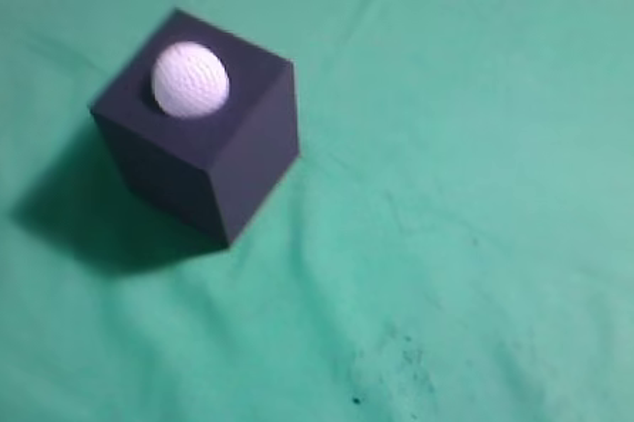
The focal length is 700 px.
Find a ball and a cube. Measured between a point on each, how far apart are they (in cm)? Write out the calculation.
Ball: at (188, 78), depth: about 36.1 cm
Cube: at (215, 145), depth: about 36.0 cm
Difference across the image: about 3.7 cm
Depth difference = 36.1 - 36.0 = 0.1 cm
Distance = sqrt(difference across the image^2 + depth difference^2) = sqrt(3.7^2 + 0.1^2) = 3.7 cm
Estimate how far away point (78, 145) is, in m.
0.47
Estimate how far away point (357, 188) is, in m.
0.44
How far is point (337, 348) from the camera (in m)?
0.39
